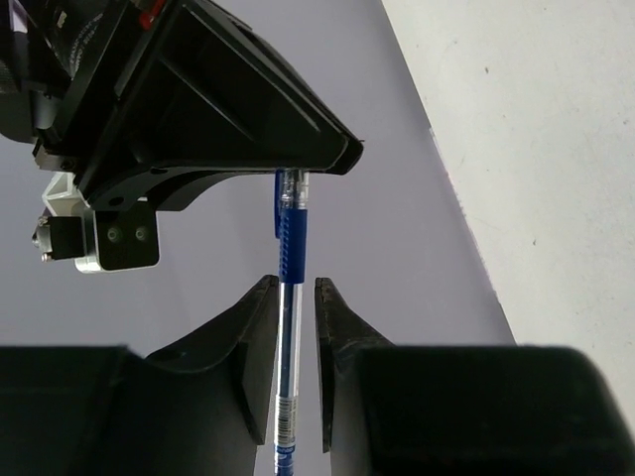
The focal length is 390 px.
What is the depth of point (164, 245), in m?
0.69
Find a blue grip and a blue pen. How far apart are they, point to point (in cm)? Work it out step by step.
Blue grip: at (292, 217), depth ≈ 14.5 cm
Blue pen: at (292, 182), depth ≈ 14.5 cm
Offset across the image ≈ 1.3 cm
Depth offset = 14.5 - 14.5 = 0.0 cm
Straight-line distance = √(offset across the image² + depth offset²) = √(1.3² + 0.0²) = 1.3 cm
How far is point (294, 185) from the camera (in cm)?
14.5
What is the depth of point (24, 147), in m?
0.71
